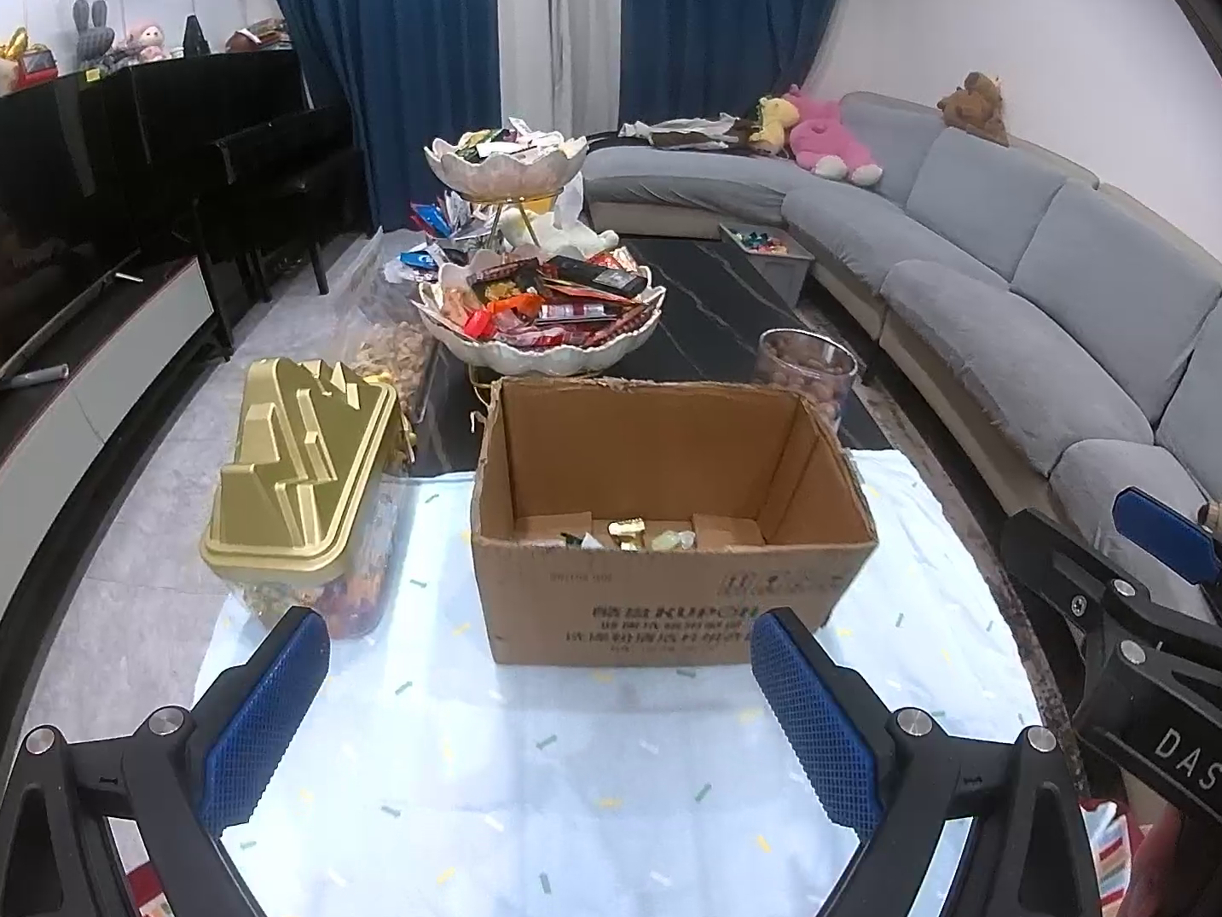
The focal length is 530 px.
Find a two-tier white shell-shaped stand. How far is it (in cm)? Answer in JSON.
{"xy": [542, 311], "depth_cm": 53.2}
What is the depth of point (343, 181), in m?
2.011
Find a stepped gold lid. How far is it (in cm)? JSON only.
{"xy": [299, 473], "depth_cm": 34.0}
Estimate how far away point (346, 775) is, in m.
0.302
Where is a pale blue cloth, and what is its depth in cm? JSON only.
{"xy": [547, 806], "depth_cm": 29.1}
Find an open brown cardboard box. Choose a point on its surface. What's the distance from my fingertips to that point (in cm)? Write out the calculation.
Where the fingertips would meet: pixel (539, 600), depth ≈ 13.1 cm
Open brown cardboard box: pixel (666, 593), depth ≈ 28.7 cm
Forward = object depth - fingertip depth = 28.7 - 13.1 = 15.6 cm
Right of the fingertips ≈ 7.2 cm
Down from the fingertips ≈ 3.9 cm
Straight-line distance = √(forward² + right² + down²) = √(15.6² + 7.2² + 3.9²) = 17.6 cm
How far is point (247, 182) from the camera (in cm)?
137.0
